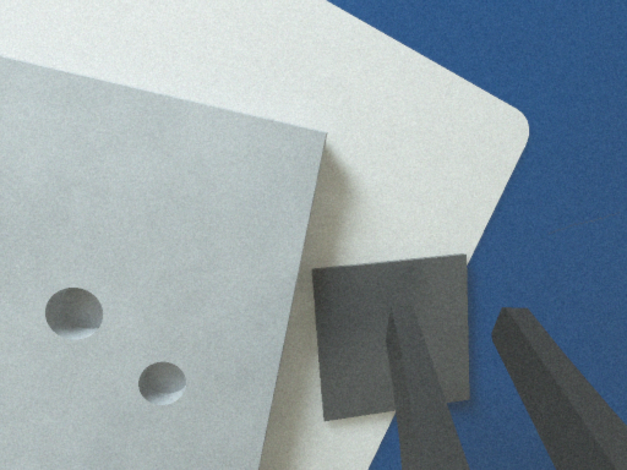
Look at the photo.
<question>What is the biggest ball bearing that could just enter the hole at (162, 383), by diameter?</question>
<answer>14 mm</answer>
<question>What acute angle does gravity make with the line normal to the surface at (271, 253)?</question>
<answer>0°</answer>
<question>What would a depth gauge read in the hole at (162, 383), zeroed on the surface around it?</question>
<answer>6 mm</answer>
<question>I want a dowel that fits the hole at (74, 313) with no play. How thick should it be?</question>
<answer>16 mm</answer>
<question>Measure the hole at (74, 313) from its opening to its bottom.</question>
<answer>8 mm</answer>
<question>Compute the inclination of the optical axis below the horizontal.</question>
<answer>80°</answer>
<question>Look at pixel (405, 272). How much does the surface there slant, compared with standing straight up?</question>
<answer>90°</answer>
